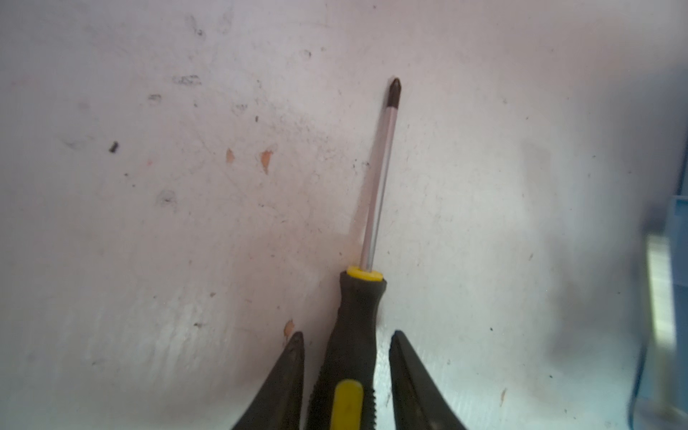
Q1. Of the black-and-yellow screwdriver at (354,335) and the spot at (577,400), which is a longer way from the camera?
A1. The spot at (577,400).

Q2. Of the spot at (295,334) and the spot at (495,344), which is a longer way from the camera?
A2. The spot at (495,344).

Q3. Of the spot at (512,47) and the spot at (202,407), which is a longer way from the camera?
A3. The spot at (512,47).

